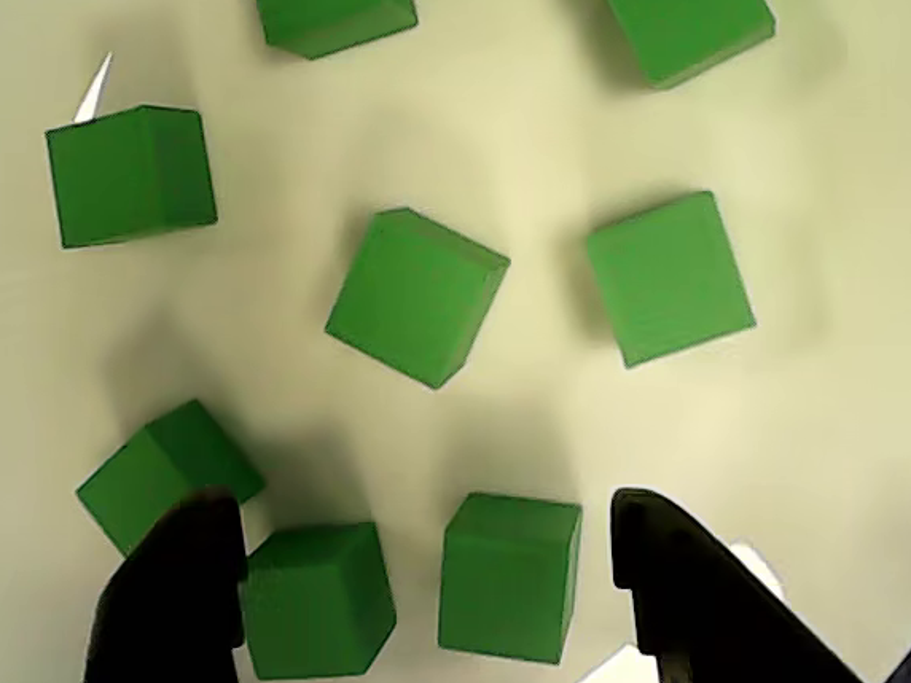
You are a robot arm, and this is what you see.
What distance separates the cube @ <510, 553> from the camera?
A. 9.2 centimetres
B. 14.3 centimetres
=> B
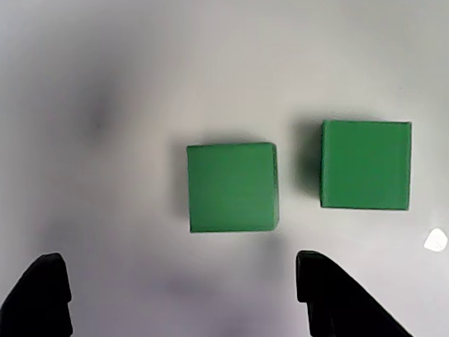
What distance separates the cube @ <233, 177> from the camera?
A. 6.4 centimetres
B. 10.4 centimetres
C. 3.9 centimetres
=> B
